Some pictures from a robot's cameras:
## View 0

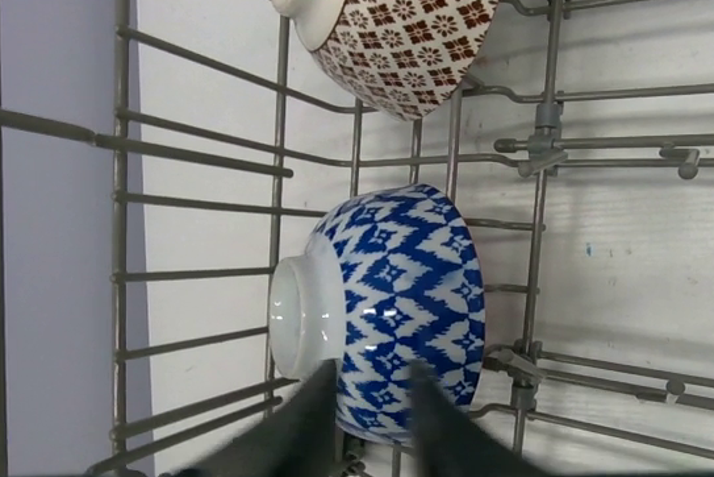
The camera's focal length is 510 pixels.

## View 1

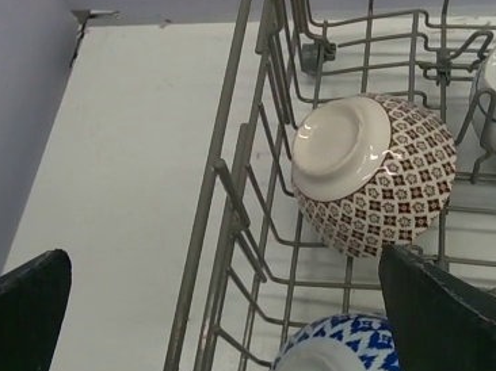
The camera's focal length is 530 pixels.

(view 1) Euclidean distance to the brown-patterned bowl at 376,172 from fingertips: 0.180 meters
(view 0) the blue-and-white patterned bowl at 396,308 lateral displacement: right: 0.006 meters
